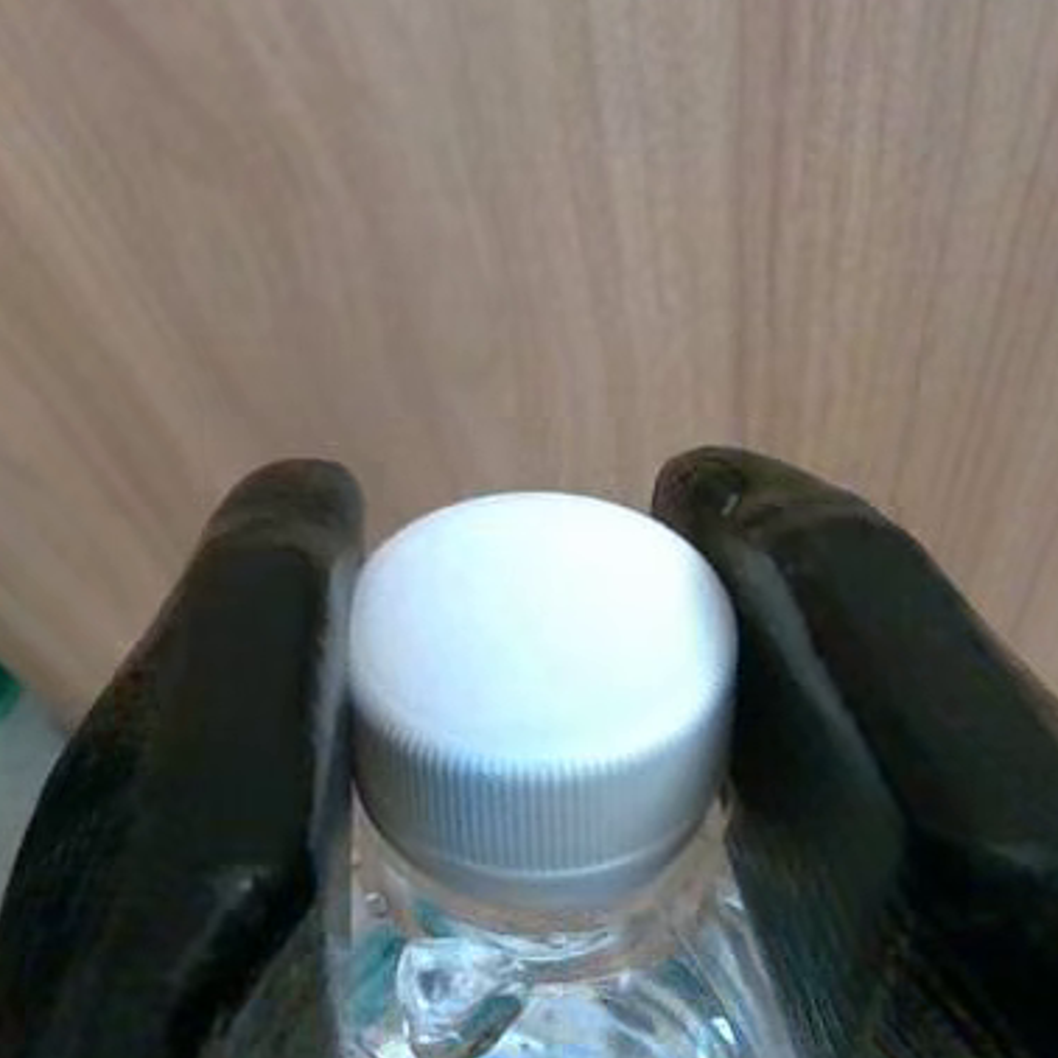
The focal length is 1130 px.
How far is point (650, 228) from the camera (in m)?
0.232
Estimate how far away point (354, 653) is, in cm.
7.5
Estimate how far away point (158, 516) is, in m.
0.476
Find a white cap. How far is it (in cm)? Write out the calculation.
Position in the image: (541, 636)
Endpoints: (542, 494), (542, 908)
Size in pixels = 908 - 494 = 414 px
Real size: about 2.9 cm
Depth = focal length * real size / size in pixels = 1130 * 2.9 / 414 = 7.9 cm
